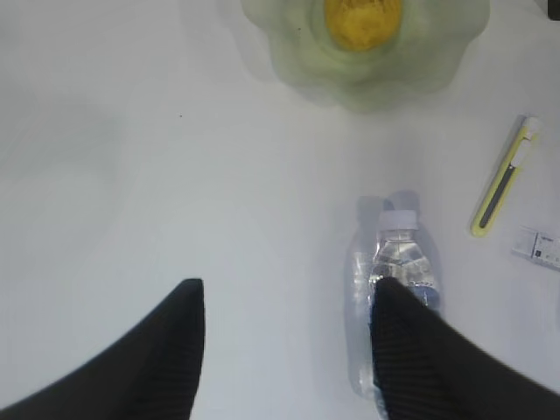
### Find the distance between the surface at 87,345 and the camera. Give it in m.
0.403 m.

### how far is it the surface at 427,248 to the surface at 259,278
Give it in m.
0.163 m.

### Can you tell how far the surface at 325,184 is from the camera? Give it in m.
0.419 m.

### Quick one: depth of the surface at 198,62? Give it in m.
0.430 m.

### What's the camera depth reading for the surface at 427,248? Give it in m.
0.414 m.

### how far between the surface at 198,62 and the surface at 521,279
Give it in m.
0.377 m.

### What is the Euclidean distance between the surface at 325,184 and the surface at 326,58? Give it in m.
0.126 m.

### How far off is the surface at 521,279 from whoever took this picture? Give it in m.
0.411 m.

